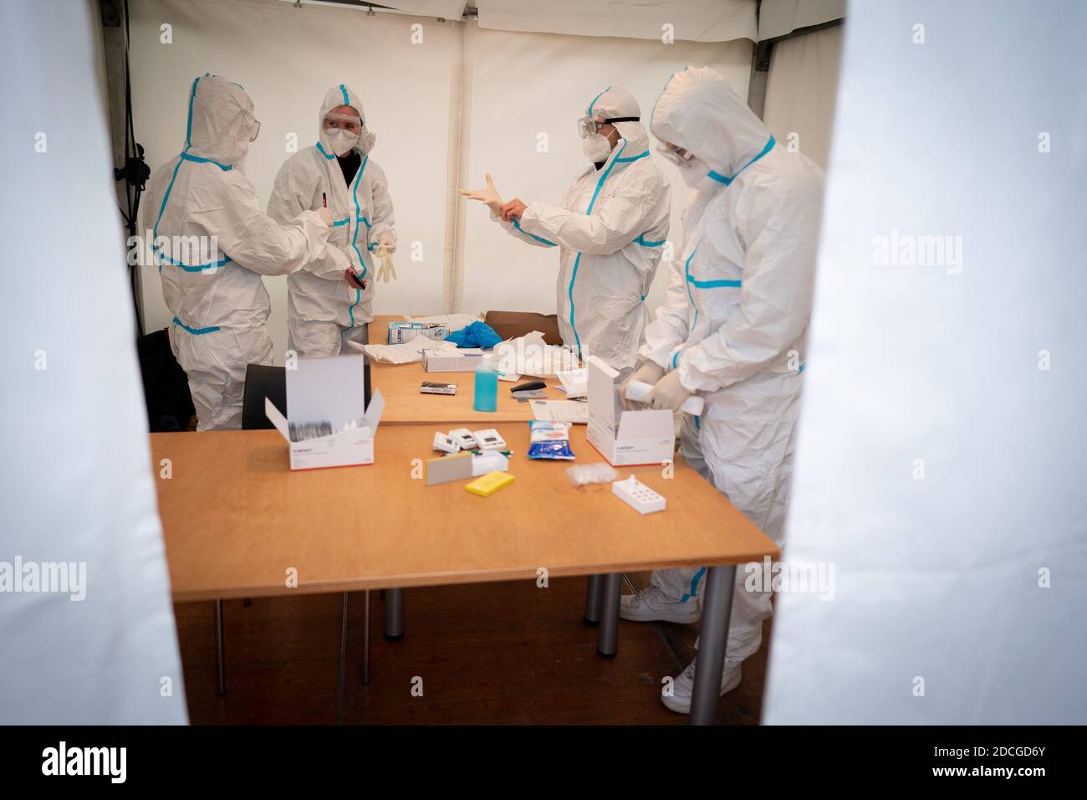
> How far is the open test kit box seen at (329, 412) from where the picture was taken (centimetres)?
Approximately 214.3 centimetres.
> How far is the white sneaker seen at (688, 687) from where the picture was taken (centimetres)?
Approximately 240.1 centimetres.
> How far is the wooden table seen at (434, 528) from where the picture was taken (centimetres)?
Approximately 188.5 centimetres.
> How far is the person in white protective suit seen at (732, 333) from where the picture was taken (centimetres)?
Approximately 213.1 centimetres.
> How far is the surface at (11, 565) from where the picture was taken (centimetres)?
Approximately 104.7 centimetres.
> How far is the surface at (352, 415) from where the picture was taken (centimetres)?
Approximately 216.3 centimetres.
